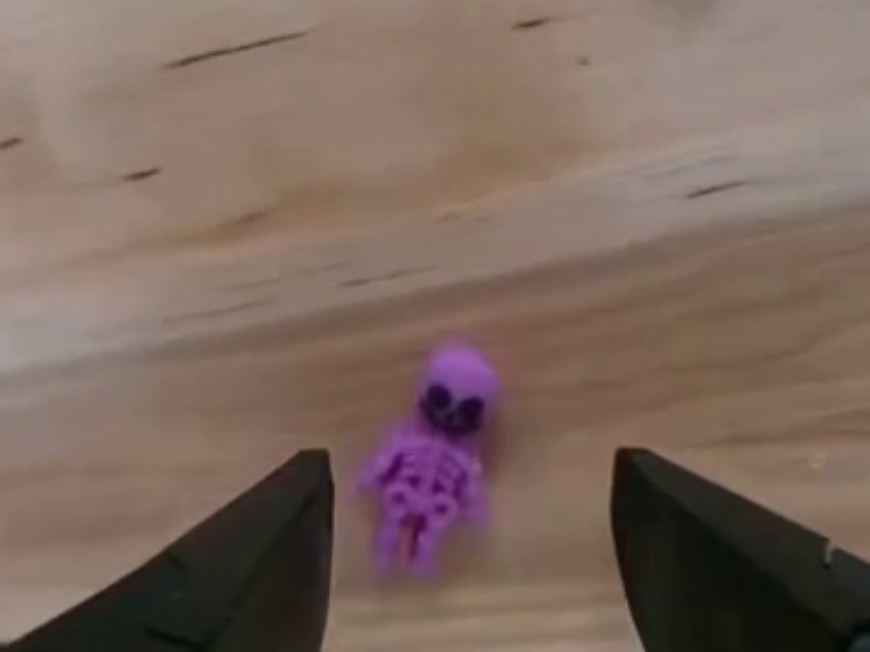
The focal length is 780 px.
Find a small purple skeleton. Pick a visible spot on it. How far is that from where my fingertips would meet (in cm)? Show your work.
Where the fingertips would meet: at (485, 477), depth ≈ 10.9 cm
Small purple skeleton: at (439, 456), depth ≈ 11.8 cm
Ahead = object depth − fingertip depth = 11.8 − 10.9 = 0.9 cm
Right of the fingertips ≈ -0.6 cm
Down from the fingertips ≈ -0.2 cm
Total distance = √(ahead² + right² + down²) = √(0.9² + (-0.6)² + (-0.2)²) = 1.1 cm
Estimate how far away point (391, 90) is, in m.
0.105
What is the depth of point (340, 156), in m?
0.108
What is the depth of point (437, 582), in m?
0.128
